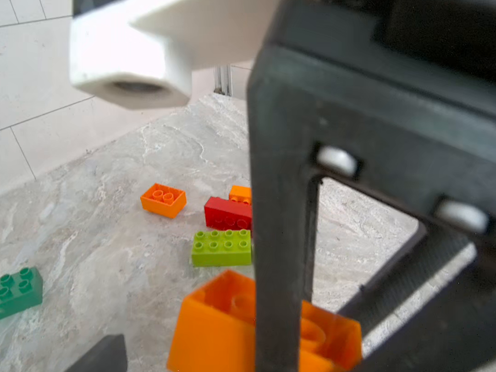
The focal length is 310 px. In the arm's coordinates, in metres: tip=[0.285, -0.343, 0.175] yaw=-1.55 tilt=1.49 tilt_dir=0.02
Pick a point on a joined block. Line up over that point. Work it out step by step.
Joined block: at (2, 298)
Going straight down, the gripper lands at: (260, 342)
Gap right in the picture: about -0.236 m
Gap up in the picture: about 0.124 m
Picture right, in the arm's axes = (cos(yaw), sin(yaw)) = (cos(-1.55), sin(-1.55)) = (0.021, -1.000)
Picture up, in the arm's axes = (-sin(yaw), cos(yaw)) = (1.000, 0.021)
Move = gap right * picture right + gap up * picture up = -0.236 * (0.021, -1.000) + 0.124 * (1.000, 0.021) = (0.119, 0.239) m
New position = tip + move = (0.285, -0.343) + (0.119, 0.239) = (0.404, -0.104) m
Distance to move = sqrt(0.119^2 + 0.239^2) = 0.267 m
Already lined up (within 0.02 m)? 0.267 >= 0.02, so no
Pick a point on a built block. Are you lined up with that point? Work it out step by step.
Built block: at (163, 200)
Going straight down, the gripper lands at: (260, 342)
Gap right in the picture: about -0.124 m
Gap up in the picture: about 0.252 m
Picture right, in the arm's axes = (cos(yaw), sin(yaw)) = (cos(-1.55), sin(-1.55)) = (0.021, -1.000)
Picture up, in the arm's axes = (-sin(yaw), cos(yaw)) = (1.000, 0.021)
Move = gap right * picture right + gap up * picture up = -0.124 * (0.021, -1.000) + 0.252 * (1.000, 0.021) = (0.249, 0.129) m
New position = tip + move = (0.285, -0.343) + (0.249, 0.129) = (0.534, -0.214) m
Distance to move = sqrt(0.249^2 + 0.129^2) = 0.280 m
Lined up (within 0.02 m)? 0.280 >= 0.02, so no
